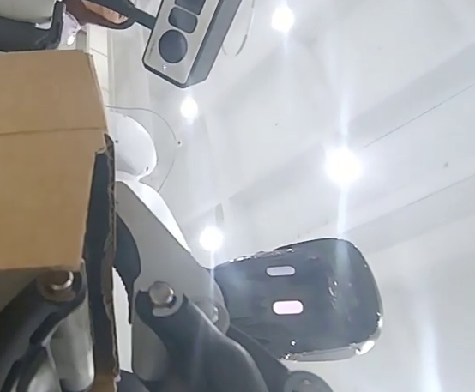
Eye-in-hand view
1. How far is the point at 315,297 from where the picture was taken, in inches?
23.5 inches.
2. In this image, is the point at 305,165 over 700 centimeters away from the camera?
No.
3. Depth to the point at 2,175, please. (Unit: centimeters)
7.5 centimeters.
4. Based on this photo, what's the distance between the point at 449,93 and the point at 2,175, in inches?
179.1 inches.
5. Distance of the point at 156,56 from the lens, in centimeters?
23.7 centimeters.
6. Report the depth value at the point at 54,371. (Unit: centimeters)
8.2 centimeters.
